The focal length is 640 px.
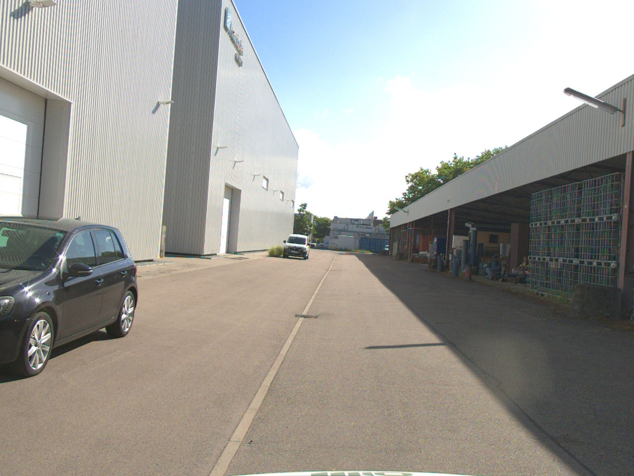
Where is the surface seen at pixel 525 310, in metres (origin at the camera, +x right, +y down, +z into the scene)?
(5.42, 1.78, 16.56)

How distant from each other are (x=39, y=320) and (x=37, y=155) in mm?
11909

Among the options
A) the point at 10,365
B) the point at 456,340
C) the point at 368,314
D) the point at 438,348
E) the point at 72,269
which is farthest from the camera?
the point at 368,314

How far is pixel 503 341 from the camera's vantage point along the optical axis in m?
10.5

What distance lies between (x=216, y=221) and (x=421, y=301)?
2201 centimetres

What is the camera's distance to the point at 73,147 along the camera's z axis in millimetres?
17528

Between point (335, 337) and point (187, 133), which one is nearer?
point (335, 337)

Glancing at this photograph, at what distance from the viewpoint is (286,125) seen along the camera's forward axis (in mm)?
74558

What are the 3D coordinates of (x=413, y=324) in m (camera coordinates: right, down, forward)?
(1.87, 1.60, 12.47)

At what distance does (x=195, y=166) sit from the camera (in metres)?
35.1

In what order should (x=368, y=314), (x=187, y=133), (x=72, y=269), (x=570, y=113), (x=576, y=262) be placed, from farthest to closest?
1. (x=187, y=133)
2. (x=570, y=113)
3. (x=576, y=262)
4. (x=368, y=314)
5. (x=72, y=269)

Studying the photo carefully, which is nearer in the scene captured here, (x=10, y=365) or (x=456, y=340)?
(x=10, y=365)

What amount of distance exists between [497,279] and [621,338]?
19218 mm

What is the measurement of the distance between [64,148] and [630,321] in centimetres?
1472

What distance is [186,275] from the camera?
20.9m

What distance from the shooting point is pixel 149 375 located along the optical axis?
22.2 ft

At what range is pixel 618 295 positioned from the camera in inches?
593

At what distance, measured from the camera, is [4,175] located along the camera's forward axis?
15.4 metres

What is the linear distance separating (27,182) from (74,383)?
11824 millimetres

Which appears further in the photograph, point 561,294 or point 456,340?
point 561,294

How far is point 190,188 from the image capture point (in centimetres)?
3513

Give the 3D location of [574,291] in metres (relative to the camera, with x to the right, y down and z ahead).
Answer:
(7.39, 1.46, 18.30)

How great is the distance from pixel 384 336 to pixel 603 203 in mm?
9429
